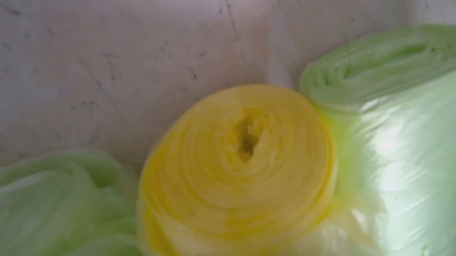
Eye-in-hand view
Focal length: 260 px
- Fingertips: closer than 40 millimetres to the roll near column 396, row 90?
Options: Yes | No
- No
